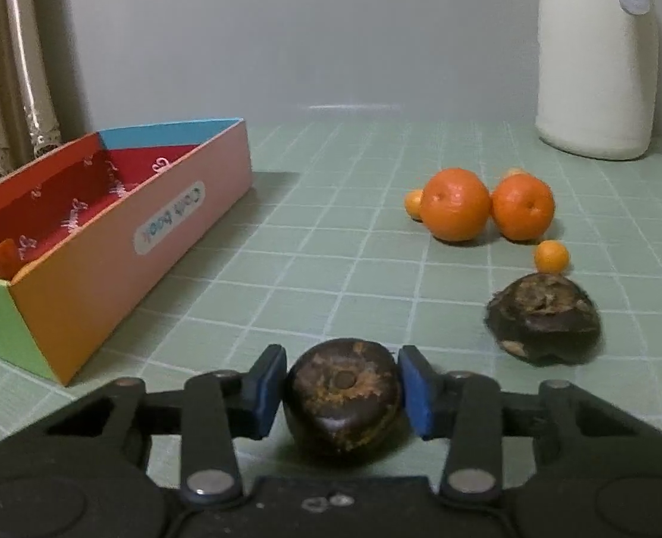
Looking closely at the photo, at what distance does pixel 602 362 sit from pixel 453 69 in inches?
17.01

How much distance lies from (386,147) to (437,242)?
0.634 feet

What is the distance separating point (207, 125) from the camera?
34.9cm

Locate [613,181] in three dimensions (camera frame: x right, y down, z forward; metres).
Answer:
(0.243, -0.073, 0.320)

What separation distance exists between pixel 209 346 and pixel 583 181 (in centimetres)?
31.7

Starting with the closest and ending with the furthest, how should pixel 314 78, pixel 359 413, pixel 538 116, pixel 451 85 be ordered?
pixel 359 413, pixel 538 116, pixel 451 85, pixel 314 78

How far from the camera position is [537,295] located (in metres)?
0.166

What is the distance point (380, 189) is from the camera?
1.115ft

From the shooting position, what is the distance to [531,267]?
0.759ft

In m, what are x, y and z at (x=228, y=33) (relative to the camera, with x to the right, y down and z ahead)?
(-0.146, -0.329, 0.547)

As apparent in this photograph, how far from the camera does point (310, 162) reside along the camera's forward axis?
1.344 feet

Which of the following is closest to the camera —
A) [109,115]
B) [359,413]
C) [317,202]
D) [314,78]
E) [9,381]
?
[359,413]

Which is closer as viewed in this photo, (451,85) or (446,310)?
(446,310)

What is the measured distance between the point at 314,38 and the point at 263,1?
3.60 inches

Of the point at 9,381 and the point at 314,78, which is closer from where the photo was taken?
the point at 9,381

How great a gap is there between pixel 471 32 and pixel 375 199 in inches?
11.65

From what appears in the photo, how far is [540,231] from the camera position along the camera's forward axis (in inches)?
9.56

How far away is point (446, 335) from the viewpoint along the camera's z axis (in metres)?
0.194

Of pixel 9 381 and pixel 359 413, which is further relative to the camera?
pixel 9 381

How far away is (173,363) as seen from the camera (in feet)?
0.635

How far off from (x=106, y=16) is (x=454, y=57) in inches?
22.14

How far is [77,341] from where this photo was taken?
18.7 centimetres

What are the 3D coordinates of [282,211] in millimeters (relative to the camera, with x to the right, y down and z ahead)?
(-36, -42, 321)
